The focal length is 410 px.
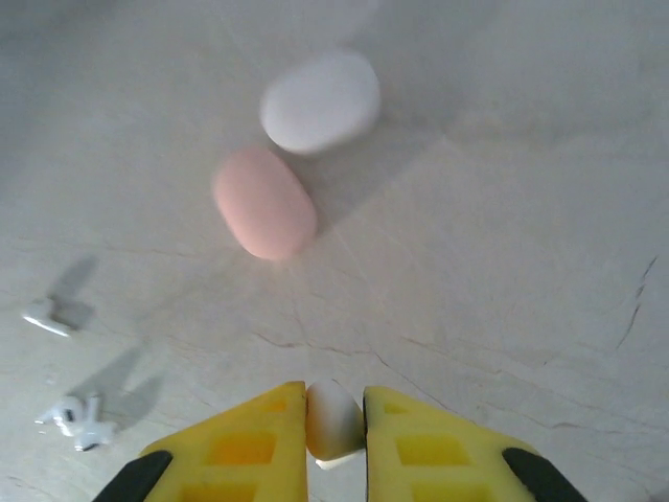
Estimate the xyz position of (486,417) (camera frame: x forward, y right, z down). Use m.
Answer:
(0.200, 0.077, 0.081)

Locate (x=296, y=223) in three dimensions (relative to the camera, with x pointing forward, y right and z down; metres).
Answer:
(0.197, -0.016, -0.014)

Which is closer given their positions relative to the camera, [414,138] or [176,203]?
[414,138]

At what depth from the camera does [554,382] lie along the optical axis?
0.635 ft

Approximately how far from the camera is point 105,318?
24.9 centimetres

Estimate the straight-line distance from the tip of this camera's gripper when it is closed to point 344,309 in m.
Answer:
0.124

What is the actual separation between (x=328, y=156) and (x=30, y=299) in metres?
0.212

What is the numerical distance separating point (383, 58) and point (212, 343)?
0.181 m

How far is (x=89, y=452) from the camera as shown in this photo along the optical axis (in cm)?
24.9

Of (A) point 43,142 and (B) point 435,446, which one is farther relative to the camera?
(A) point 43,142

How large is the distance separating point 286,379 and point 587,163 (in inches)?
7.28

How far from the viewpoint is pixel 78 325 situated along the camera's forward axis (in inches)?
9.94

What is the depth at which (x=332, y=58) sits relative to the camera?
7.66 inches

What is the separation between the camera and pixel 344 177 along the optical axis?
218 millimetres

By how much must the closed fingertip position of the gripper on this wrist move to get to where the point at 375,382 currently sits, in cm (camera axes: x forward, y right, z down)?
(11.9, 2.2, 3.2)

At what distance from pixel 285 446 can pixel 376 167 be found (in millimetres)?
170

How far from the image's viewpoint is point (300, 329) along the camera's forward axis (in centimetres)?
22.1

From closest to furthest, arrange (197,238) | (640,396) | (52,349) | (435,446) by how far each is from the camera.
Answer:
(435,446), (640,396), (197,238), (52,349)

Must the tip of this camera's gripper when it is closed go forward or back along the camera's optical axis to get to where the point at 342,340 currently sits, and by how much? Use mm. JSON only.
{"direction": "forward", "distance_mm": 123}

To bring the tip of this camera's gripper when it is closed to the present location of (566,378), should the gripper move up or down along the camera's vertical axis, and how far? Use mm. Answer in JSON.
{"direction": "down", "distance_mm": 24}

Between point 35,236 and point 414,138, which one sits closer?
point 414,138

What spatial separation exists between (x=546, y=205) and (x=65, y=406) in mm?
287

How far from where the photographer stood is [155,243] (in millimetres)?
242

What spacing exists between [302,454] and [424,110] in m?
0.186

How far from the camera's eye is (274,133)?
0.660 feet

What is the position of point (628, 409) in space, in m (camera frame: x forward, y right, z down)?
(0.186, 0.137, 0.072)

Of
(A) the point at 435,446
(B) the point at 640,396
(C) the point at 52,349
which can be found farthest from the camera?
(C) the point at 52,349
